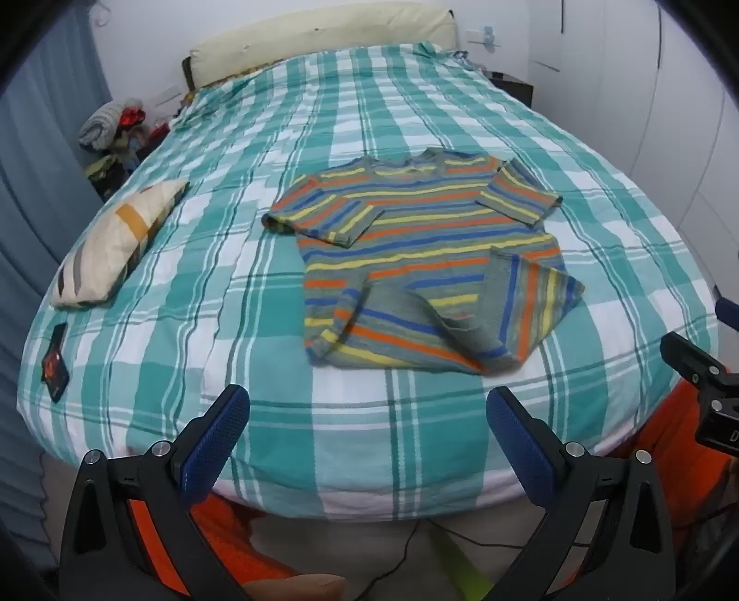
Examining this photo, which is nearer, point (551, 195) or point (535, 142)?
point (551, 195)

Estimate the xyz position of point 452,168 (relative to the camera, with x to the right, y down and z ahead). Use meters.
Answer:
(0.160, -0.252, 0.467)

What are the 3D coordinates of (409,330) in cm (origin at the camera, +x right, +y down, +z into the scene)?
(4.4, 2.6, 28.4)

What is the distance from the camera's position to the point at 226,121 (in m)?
0.98

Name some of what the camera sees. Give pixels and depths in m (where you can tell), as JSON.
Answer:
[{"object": "small striped sweater", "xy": [415, 241], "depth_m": 0.363}, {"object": "green-checked bed", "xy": [230, 138], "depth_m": 0.791}, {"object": "cream headboard", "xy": [323, 36]}, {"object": "small patterned pillow", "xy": [115, 244]}]

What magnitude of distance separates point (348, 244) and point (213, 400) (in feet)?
0.84

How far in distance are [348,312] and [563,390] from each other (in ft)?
0.81

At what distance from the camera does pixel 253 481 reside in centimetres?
23.7

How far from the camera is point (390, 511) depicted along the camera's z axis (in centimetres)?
23.5

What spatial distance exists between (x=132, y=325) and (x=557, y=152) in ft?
3.10

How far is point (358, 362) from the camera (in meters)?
0.27

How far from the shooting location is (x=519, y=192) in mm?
400

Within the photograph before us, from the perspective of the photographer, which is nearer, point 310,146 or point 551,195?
point 551,195

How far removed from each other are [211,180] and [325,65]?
1.00m

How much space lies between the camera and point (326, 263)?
1.163 ft

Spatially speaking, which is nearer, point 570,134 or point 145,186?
point 570,134

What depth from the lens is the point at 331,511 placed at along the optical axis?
0.24 m

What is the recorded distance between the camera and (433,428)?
0.799 ft
